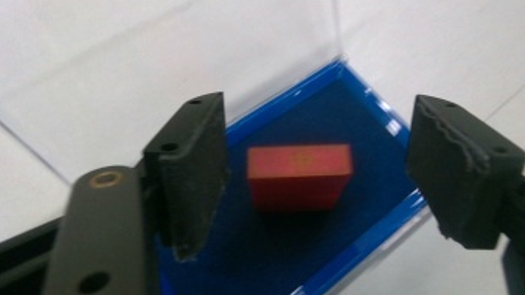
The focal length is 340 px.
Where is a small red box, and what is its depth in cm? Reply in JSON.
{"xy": [299, 174], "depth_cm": 10.8}
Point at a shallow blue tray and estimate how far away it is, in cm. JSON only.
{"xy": [274, 261], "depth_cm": 13.4}
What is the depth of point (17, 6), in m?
0.204
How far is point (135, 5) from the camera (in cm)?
20.9
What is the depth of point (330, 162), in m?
0.109
